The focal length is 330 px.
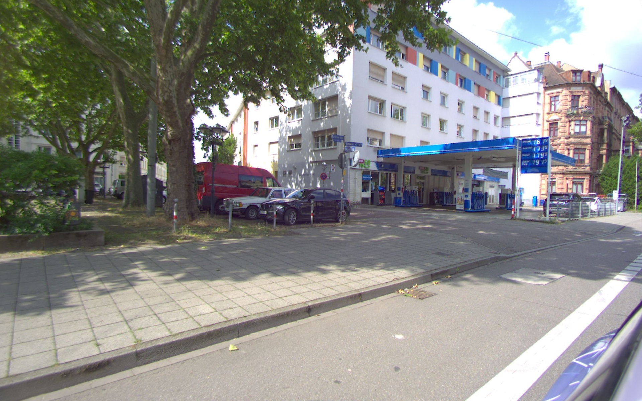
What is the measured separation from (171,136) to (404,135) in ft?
84.3

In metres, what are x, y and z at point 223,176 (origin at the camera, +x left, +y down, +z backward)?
(4.58, -0.95, -16.28)

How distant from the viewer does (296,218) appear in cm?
1273

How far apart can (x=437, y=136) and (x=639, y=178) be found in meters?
23.1

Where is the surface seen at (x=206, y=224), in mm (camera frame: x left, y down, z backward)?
(3564, 870, -10742)

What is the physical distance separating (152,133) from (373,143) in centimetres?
1982

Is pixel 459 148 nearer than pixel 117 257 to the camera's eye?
No

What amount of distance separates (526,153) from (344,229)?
1266cm

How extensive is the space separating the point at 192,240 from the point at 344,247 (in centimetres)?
378

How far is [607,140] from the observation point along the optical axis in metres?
46.0

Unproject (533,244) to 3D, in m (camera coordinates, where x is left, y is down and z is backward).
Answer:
(-6.90, 1.46, -10.55)

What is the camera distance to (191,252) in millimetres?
6871

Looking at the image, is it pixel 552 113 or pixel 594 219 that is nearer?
pixel 594 219

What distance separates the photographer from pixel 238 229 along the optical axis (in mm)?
9866

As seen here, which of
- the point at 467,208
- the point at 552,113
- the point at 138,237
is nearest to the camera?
the point at 138,237

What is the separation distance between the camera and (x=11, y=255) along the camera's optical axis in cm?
598

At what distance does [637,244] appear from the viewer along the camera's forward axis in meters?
10.8

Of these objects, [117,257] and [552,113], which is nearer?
[117,257]

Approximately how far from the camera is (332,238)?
9.65 meters

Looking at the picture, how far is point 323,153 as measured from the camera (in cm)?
2949

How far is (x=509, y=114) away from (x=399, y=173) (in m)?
26.7

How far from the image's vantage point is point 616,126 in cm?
5553

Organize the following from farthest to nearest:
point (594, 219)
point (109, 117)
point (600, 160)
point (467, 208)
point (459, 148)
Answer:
point (600, 160), point (109, 117), point (467, 208), point (459, 148), point (594, 219)
